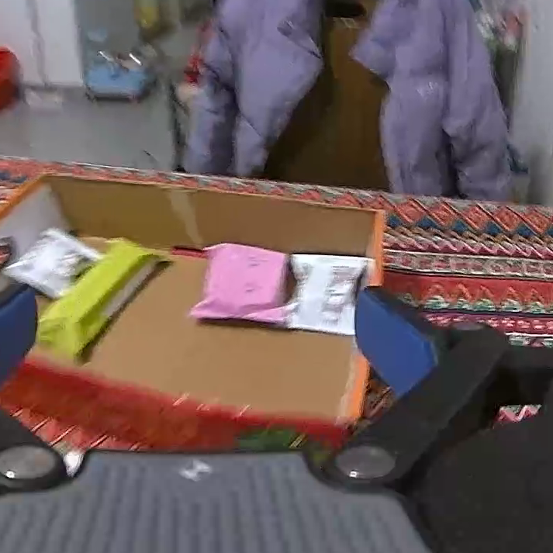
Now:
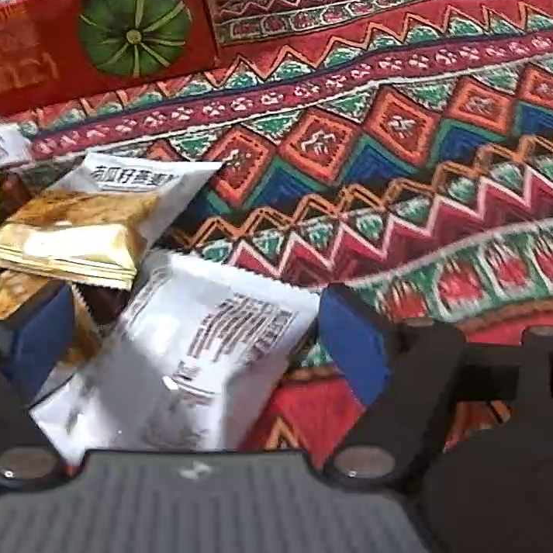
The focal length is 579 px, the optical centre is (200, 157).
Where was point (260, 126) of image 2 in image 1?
out of view
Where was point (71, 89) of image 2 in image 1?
hidden
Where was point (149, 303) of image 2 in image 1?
out of view
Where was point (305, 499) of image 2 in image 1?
on the gripper
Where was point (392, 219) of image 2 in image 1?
out of view
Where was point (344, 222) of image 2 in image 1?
out of view
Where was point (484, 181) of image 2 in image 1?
out of view
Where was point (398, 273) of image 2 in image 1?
out of view
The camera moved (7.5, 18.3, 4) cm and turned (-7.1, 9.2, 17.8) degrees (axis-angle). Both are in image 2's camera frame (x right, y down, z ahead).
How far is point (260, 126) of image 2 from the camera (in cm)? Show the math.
Same point in image 1: out of view, so can't triangulate
Depth by eye ≈ 24.8 cm
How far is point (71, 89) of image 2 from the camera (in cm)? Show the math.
Same point in image 1: hidden, so can't triangulate
Depth by eye ≈ 30.6 cm
